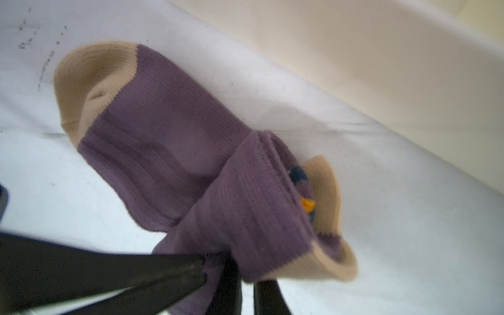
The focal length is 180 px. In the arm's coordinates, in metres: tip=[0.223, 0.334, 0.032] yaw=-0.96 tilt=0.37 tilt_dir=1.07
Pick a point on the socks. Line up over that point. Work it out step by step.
Socks: at (169, 131)
Going straight down, the gripper lands at: (249, 229)
Offset right in the picture ≈ -0.046 m
Offset up in the picture ≈ 0.059 m
Picture right, in the arm's axes = (cos(yaw), sin(yaw)) = (cos(-0.96), sin(-0.96)) = (0.574, -0.819)
Picture up, in the arm's axes = (-sin(yaw), cos(yaw)) = (0.819, 0.574)
Move = offset right × picture right + offset up × picture up = -0.046 × (0.574, -0.819) + 0.059 × (0.819, 0.574) = (0.022, 0.072) m
New position = tip + move = (0.223, 0.334) + (0.022, 0.072) = (0.245, 0.406) m
Length of the move = √(0.022² + 0.072²) = 0.075 m
Already lined up (within 0.02 m)? 0.075 ≥ 0.02, so no
